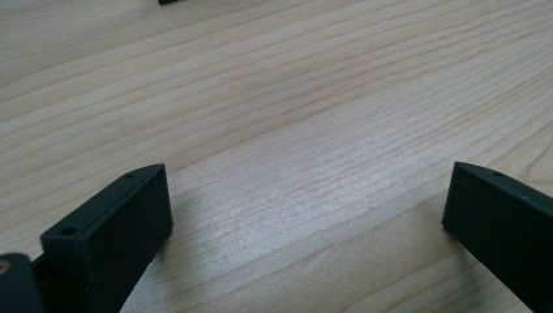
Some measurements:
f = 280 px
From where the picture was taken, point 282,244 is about 7.8cm away.
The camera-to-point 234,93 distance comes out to 10.1cm.
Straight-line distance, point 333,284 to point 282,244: 1.7cm.
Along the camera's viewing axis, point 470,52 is 11.0cm out.
